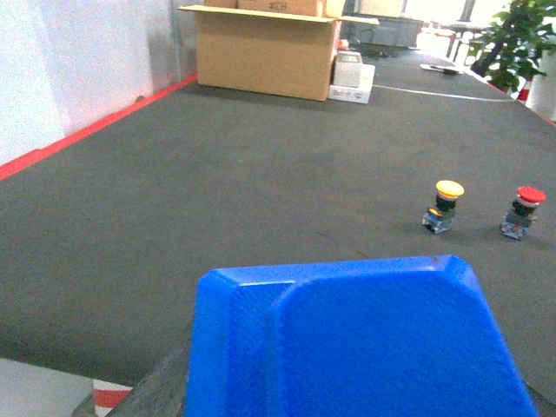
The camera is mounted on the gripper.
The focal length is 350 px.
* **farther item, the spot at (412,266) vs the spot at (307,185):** the spot at (307,185)
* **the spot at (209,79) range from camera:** 124 cm
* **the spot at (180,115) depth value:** 98 cm
